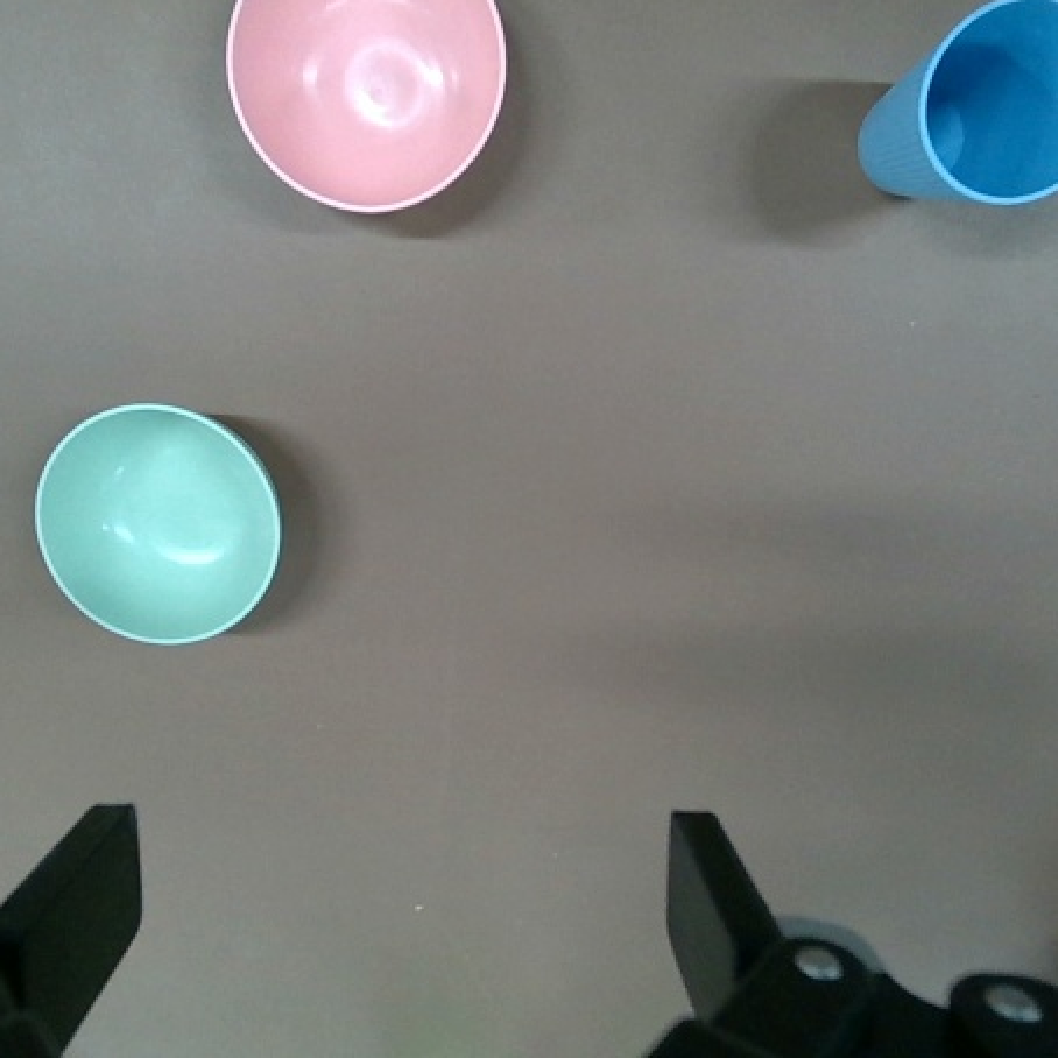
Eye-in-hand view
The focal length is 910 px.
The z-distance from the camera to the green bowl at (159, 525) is 54 cm.
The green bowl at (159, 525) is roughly 13 cm across.
